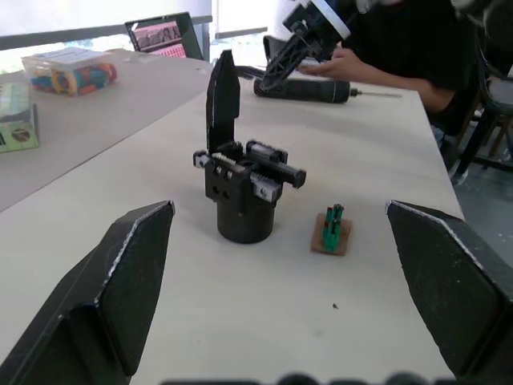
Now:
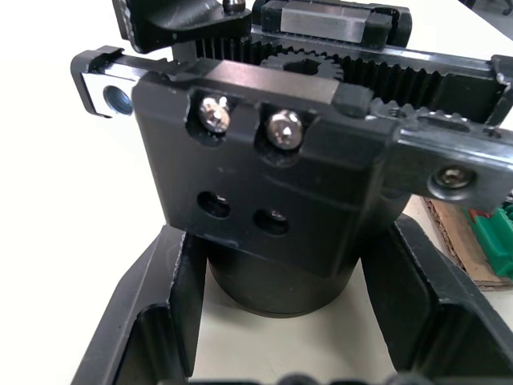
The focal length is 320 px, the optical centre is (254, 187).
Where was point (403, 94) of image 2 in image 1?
[275, 181]
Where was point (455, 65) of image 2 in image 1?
[287, 176]
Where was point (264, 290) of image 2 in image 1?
[231, 232]
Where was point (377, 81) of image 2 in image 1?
[269, 177]
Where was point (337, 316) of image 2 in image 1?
[255, 252]
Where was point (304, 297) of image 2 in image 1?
[242, 237]
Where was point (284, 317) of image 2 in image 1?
[238, 248]
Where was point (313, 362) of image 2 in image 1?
[242, 260]
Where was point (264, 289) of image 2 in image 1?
[230, 231]
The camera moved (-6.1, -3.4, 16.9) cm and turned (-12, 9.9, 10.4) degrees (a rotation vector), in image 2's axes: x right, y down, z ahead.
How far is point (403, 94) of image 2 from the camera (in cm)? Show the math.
In image 1: (275, 181)
Lens distortion: small
With the camera's turn undone = (275, 181) rotated by (12, -9.9, -10.4) degrees = (212, 114)
Parallax in x = 212 - 403 = -191 px
Pixels from centre = 212 - 254 = -42 px
Depth = (focal length * move right - pixels from centre * move ahead) / parallax = (320 * (-6.1) - (-42) * 16.9) / (-191) = (-1952 - (-709.8)) / (-191) = -1242.2 / (-191) = 6.5 cm
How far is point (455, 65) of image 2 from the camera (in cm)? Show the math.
In image 1: (287, 176)
Lens distortion: small
With the camera's turn undone = (287, 176) rotated by (12, -9.9, -10.4) degrees = (223, 107)
Parallax in x = 223 - 455 = -232 px
Pixels from centre = 223 - 254 = -31 px
Depth = (focal length * move right - pixels from centre * move ahead) / parallax = (320 * (-6.1) - (-31) * 16.9) / (-232) = (-1952 - (-523.9)) / (-232) = -1428.1 / (-232) = 6.2 cm
